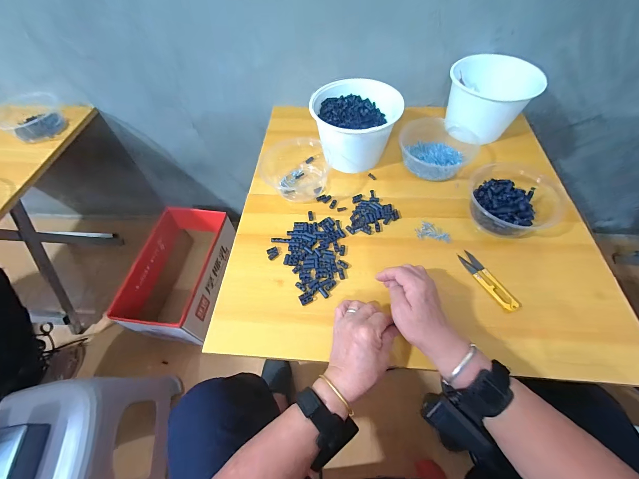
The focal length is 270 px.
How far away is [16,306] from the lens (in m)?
0.654

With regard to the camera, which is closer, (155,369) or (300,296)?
(300,296)

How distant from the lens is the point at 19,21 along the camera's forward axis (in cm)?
58.0

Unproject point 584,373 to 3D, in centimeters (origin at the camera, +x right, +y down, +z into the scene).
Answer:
(31.6, 16.0, 32.7)

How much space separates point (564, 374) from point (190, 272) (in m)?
0.990

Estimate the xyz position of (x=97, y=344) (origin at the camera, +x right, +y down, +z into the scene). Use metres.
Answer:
(-0.713, 0.336, 0.880)

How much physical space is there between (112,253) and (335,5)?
111.5 cm

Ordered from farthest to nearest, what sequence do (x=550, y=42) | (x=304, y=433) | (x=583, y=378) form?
(x=550, y=42)
(x=583, y=378)
(x=304, y=433)

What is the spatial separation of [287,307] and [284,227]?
0.140 metres

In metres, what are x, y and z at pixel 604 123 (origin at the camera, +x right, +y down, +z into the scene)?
(0.631, -0.258, 0.608)

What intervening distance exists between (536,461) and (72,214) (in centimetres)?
164.2

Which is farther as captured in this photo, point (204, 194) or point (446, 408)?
point (204, 194)

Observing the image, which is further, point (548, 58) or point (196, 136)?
point (196, 136)

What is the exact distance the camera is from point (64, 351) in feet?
2.633

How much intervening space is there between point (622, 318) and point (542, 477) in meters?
0.243

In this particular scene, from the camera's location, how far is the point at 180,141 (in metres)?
0.784

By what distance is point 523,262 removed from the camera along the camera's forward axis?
41.2 cm

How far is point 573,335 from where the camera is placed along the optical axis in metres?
0.353

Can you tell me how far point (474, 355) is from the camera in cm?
29.7

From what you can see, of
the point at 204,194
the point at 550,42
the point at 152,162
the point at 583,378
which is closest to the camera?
the point at 583,378

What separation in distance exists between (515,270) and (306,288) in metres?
0.310

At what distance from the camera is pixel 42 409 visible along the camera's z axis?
49.8 centimetres

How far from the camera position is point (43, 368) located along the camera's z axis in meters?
0.744
